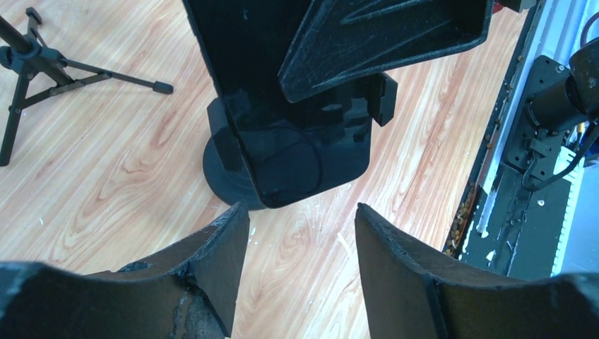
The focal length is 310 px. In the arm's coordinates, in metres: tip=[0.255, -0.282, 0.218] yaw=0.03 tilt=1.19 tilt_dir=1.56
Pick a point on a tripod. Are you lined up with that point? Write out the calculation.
Tripod: pixel (27, 58)
Where the gripper would land if lowered straight down: (283, 240)
Gap right in the image ≈ -0.246 m
Gap up in the image ≈ 0.152 m
Image right, in the arm's axes = (cos(yaw), sin(yaw)) = (cos(0.03), sin(0.03)) = (1.000, 0.030)
Image up, in the arm's axes = (-sin(yaw), cos(yaw)) = (-0.030, 1.000)
Move = gap right × image right + gap up × image up = -0.246 × (1.000, 0.030) + 0.152 × (-0.030, 1.000) = (-0.251, 0.145) m
Target = tip + move = (0.255, -0.282) + (-0.251, 0.145) = (0.004, -0.137) m
Length of the move = √((-0.251)² + 0.145²) = 0.290 m
Lined up (within 0.02 m)? 0.290 ≥ 0.02, so no
